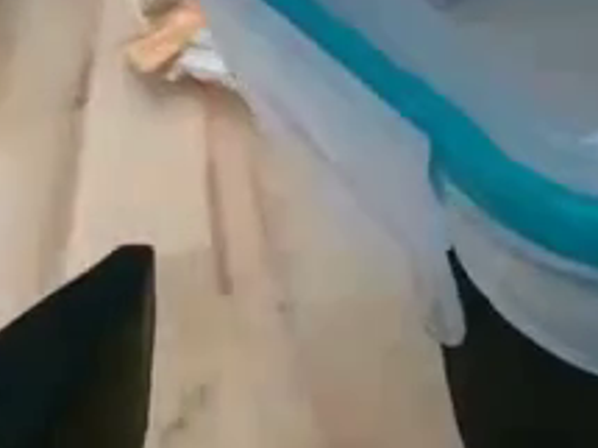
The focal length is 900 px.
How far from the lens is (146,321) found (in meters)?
0.094

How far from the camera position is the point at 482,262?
3.64 inches

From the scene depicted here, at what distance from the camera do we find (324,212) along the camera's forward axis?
0.208 metres

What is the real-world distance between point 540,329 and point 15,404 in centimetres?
4.6

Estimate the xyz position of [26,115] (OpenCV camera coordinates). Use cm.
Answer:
(-10.8, -4.3, 34.7)

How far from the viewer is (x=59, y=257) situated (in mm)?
253

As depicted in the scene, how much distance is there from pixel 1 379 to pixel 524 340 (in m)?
0.046

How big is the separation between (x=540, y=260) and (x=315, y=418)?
89 millimetres

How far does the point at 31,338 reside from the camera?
7.8 cm

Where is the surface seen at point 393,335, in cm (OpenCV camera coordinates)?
(1.7, 2.0, 17.1)

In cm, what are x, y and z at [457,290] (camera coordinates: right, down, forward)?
(1.7, 0.7, 10.1)

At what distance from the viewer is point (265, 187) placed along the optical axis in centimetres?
22.7

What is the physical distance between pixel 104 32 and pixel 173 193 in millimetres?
152

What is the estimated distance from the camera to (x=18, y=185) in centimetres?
30.2

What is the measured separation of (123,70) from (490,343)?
26.0cm

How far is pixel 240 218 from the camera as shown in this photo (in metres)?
0.223

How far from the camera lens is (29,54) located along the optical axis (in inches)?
15.80
